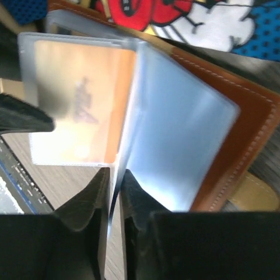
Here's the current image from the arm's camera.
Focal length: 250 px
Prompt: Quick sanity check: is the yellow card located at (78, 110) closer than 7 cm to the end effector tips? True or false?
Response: True.

